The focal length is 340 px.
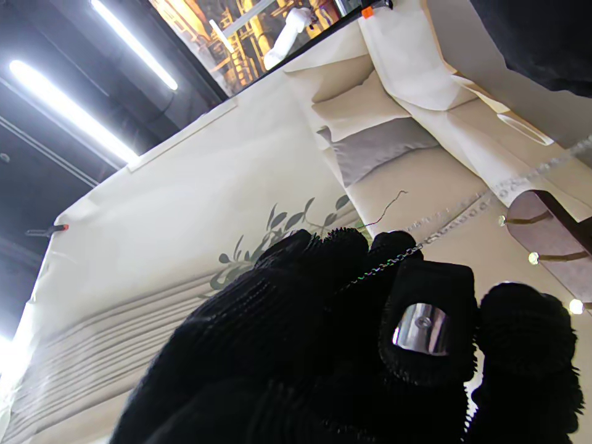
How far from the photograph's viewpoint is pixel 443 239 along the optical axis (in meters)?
0.52

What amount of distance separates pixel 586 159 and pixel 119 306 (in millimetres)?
870

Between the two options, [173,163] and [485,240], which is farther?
[173,163]

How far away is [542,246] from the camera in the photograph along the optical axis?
9.77 inches

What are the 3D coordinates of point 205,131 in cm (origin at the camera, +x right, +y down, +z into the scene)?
(-25.5, -25.5, 99.7)

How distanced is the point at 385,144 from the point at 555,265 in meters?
0.50

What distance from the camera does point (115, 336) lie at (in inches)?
25.55

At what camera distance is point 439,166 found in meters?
0.63

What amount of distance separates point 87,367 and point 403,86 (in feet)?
2.97

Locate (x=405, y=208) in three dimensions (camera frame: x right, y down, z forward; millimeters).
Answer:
(199, -25, 596)

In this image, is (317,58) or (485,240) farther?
(317,58)

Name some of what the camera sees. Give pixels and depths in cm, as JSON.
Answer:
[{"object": "wooden stand", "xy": [586, 272], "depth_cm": 21.5}]

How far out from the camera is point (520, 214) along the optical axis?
272mm

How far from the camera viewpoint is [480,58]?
0.65m

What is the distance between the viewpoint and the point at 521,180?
1.696 ft

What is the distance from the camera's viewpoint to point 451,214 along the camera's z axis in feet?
1.82

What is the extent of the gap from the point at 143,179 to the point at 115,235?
7.36 inches

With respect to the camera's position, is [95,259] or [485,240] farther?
[95,259]
